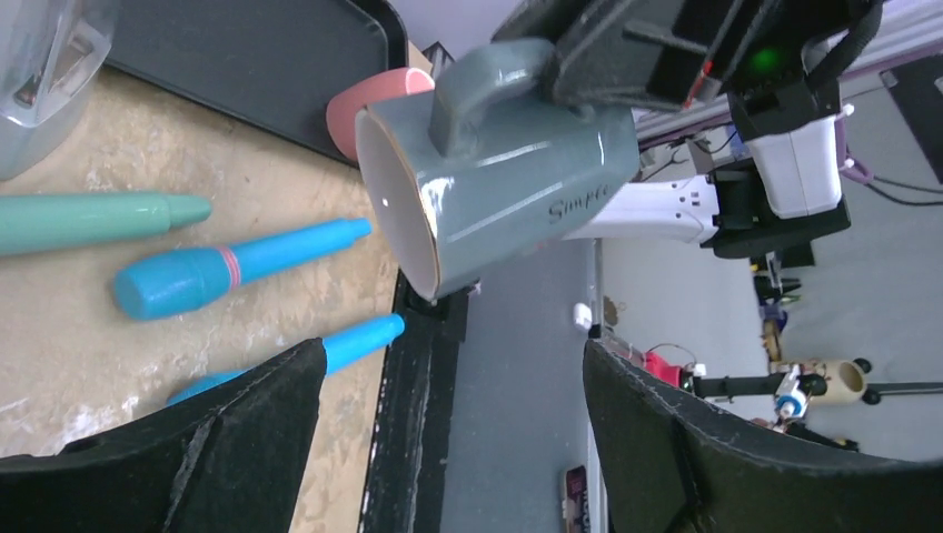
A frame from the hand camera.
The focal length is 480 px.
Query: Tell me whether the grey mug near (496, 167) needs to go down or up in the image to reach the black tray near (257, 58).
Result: Up.
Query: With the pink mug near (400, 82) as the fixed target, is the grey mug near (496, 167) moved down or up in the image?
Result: Up.
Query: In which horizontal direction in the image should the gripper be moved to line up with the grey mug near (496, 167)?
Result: Right.
